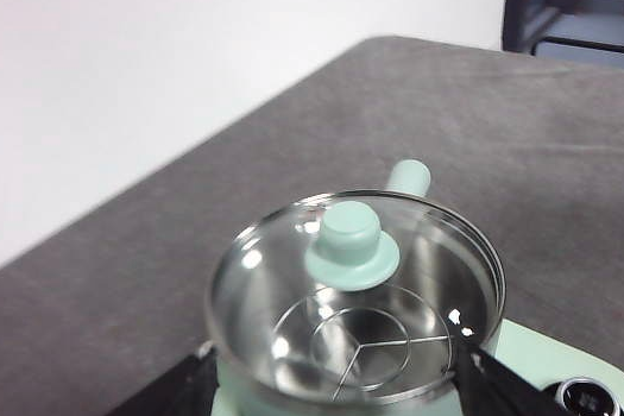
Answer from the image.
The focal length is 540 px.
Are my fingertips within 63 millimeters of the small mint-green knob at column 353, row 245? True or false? false
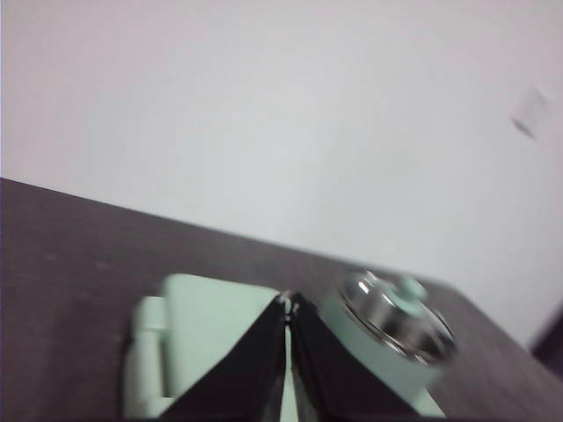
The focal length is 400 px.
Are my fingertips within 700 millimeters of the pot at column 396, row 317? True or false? true
